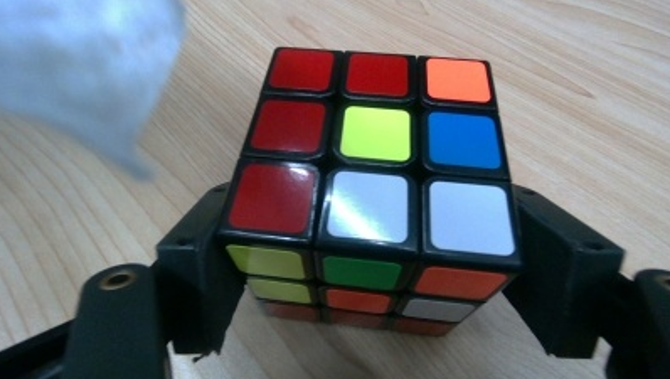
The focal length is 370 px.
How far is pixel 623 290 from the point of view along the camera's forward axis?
0.200 feet

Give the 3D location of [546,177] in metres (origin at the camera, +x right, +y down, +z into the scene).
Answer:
(0.081, -0.005, 0.140)

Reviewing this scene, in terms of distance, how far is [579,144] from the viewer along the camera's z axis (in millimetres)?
149

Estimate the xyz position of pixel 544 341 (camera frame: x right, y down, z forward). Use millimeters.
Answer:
(39, 28, 68)

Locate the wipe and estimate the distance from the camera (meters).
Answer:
(78, 63), 0.180 meters

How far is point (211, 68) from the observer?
176 millimetres

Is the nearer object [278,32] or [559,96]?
[559,96]

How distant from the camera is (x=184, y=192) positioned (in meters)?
0.137

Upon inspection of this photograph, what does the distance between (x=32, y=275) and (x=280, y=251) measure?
110 mm

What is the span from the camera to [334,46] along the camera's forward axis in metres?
0.185

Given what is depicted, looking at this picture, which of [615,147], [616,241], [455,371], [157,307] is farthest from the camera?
[615,147]

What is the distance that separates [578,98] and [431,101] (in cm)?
12.9

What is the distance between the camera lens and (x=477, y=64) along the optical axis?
80 mm

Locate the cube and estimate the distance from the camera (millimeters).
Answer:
(371, 179), 65 millimeters

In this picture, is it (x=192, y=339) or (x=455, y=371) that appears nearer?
(x=192, y=339)

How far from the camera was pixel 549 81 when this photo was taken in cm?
17.0

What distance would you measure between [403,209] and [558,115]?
133 mm

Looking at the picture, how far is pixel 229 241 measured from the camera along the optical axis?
0.061 meters

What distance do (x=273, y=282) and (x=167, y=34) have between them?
172 millimetres
